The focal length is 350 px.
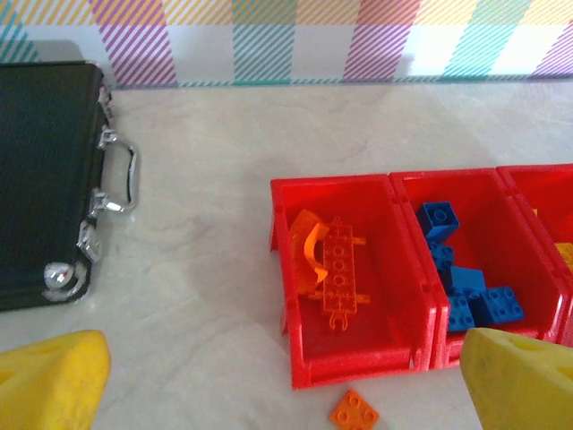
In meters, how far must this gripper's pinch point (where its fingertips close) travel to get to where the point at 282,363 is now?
0.251

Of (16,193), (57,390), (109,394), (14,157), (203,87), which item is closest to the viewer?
(57,390)

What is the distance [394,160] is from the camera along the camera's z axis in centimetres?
47.1

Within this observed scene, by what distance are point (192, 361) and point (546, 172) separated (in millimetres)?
410

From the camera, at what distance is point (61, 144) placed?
355 millimetres

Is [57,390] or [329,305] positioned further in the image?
[329,305]

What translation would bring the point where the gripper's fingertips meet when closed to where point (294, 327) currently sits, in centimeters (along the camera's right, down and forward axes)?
(0.9, 4.9, 17.3)

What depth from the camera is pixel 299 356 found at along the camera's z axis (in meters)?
0.274

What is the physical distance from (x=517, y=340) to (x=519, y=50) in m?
0.675

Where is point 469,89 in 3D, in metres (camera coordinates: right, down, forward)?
(0.310, -0.209, 0.574)

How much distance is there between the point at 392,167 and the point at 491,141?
172 millimetres

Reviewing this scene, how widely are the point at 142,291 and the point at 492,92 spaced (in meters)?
0.605

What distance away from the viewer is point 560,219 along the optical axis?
1.340 feet

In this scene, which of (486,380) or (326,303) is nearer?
(486,380)

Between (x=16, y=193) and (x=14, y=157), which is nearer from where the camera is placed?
(x=16, y=193)

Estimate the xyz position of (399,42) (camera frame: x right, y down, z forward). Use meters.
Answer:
(0.181, -0.265, 0.533)

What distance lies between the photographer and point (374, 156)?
47.2 cm

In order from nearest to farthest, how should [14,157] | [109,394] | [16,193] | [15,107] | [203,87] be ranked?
[109,394], [16,193], [14,157], [15,107], [203,87]

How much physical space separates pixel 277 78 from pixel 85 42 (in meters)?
0.269

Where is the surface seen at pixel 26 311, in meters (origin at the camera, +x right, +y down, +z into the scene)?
(-0.241, 0.090, 0.328)

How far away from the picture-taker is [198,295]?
351mm

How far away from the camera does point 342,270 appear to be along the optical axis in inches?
13.92

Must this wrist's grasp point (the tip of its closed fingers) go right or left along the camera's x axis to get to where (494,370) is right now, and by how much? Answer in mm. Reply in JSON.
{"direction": "right", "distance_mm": 48}

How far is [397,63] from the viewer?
0.563m

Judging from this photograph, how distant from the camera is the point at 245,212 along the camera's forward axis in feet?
1.339

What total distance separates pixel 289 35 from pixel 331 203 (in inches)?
11.08

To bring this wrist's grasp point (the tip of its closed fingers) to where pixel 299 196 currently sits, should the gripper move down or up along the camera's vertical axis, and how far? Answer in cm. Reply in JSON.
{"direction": "up", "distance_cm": 5.4}
